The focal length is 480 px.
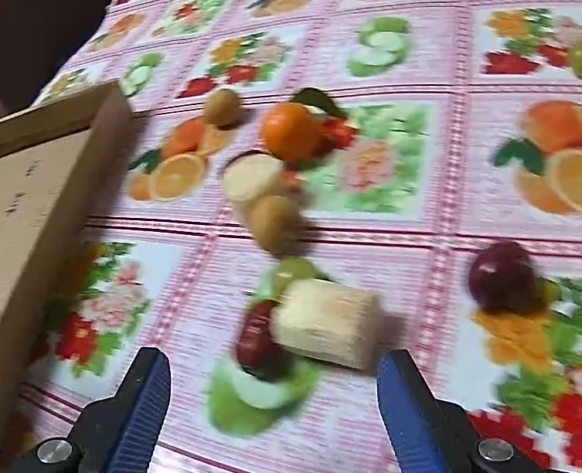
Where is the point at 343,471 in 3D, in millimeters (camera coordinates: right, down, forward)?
(19, 83, 153)

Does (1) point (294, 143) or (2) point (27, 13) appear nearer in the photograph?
(1) point (294, 143)

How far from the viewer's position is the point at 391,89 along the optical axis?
295 millimetres

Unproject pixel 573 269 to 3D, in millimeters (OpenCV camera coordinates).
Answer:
(119, 14, 175)

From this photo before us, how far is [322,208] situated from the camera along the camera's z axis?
0.246 m

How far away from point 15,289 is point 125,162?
0.147 meters

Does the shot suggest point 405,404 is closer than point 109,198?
Yes

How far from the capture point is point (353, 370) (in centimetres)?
18.1

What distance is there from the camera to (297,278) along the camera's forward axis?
19.8 cm

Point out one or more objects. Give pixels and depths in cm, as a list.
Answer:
- dark red apple (503, 275): 16.4 cm
- red date (258, 346): 18.3 cm
- green grape (297, 269): 20.2 cm

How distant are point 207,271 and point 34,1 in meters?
1.522

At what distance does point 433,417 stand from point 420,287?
0.372 ft

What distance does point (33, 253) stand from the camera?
9.50 inches

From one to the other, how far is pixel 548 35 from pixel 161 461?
35.3cm

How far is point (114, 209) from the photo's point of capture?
1.001 feet

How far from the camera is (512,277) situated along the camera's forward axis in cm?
16.3

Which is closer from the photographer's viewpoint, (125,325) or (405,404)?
(405,404)

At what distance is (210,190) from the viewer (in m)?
0.285
